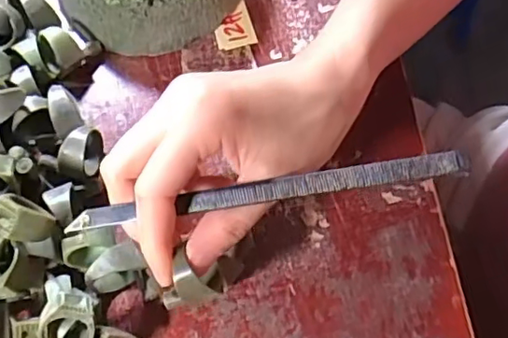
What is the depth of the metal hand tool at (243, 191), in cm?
24.2
